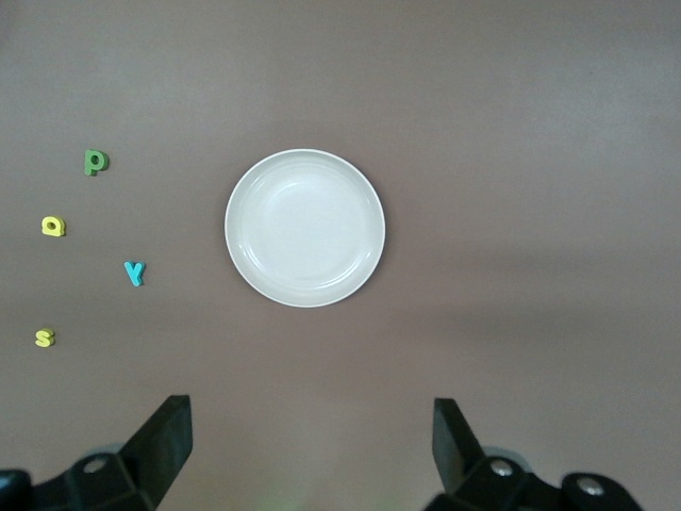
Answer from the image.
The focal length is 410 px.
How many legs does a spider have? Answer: Eight legs
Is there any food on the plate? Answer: No, it's empty
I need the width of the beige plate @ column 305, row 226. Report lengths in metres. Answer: around 0.199 metres
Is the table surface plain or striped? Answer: Plain
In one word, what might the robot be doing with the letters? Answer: Sorting
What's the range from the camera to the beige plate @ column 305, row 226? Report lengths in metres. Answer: around 0.529 metres
